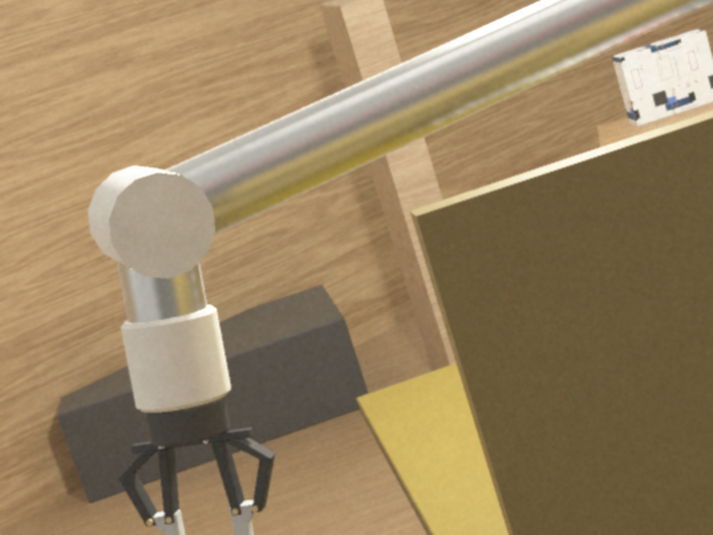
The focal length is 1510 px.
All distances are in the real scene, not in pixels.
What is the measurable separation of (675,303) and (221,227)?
36.7 centimetres

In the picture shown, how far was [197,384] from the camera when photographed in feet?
3.575

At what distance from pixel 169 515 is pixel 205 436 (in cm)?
7.4

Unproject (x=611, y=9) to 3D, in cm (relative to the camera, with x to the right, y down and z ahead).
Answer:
(20.0, -20.2, 117.2)

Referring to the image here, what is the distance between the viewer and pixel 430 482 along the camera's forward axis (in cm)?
179.8

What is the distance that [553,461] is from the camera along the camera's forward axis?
0.894 m

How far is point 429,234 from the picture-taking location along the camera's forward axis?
85.8 cm

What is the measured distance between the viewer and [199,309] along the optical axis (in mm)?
1102

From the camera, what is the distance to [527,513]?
89.7cm

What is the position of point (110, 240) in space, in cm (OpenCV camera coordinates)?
(-17.1, -1.9, 106.1)

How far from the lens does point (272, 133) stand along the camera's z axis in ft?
3.650

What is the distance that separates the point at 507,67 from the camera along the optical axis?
1150 millimetres

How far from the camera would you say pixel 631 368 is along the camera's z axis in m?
0.891

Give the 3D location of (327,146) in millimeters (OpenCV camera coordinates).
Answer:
(-22, -89, 1113)
